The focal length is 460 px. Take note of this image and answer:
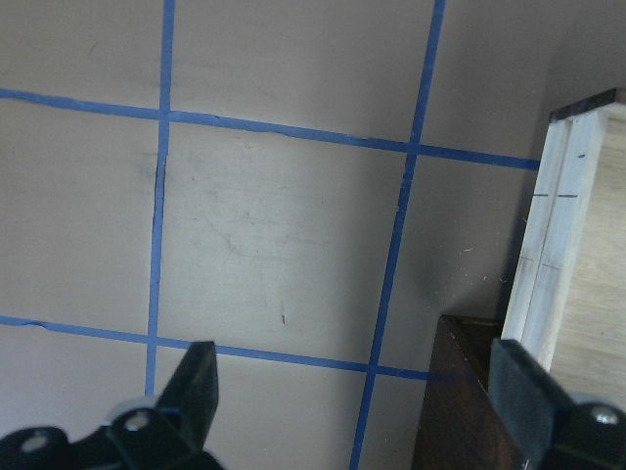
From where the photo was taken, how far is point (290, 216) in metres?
0.456

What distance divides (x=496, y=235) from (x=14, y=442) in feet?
1.436

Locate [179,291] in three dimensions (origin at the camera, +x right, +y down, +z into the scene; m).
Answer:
(-0.147, 0.060, 0.477)

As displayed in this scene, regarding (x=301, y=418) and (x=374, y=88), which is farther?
(x=301, y=418)

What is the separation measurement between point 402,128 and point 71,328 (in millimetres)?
402

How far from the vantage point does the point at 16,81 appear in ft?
1.410

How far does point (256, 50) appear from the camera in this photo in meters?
0.420

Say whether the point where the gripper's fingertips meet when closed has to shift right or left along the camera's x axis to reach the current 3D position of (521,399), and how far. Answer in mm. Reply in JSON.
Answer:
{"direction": "right", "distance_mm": 41}

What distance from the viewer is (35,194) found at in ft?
1.493

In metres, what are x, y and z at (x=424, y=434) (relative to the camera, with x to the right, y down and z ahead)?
(0.110, 0.211, 0.482)

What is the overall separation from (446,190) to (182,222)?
0.866ft

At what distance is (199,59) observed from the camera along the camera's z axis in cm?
42.3

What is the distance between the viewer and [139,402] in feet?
1.672

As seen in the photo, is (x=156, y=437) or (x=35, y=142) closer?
(x=156, y=437)

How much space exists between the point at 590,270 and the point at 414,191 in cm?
16.7

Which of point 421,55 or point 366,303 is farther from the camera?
point 366,303

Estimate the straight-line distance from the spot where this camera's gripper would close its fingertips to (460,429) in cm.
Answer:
27.5

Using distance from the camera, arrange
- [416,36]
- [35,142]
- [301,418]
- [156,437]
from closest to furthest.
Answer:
[156,437] < [416,36] < [35,142] < [301,418]

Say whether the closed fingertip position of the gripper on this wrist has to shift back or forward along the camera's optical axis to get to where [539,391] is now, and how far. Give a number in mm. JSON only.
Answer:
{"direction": "back", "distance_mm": 48}

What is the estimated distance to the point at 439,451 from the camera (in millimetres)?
428

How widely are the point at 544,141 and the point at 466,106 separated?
0.083m

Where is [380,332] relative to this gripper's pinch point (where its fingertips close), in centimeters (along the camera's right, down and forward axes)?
(5.2, 6.5, 32.4)

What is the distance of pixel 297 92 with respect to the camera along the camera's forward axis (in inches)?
16.85

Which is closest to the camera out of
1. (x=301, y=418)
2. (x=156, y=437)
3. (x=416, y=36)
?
(x=156, y=437)

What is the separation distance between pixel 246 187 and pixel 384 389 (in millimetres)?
263

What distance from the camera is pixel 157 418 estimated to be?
10.1 centimetres

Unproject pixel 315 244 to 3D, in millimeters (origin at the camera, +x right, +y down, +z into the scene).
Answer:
(-5, 10, 462)
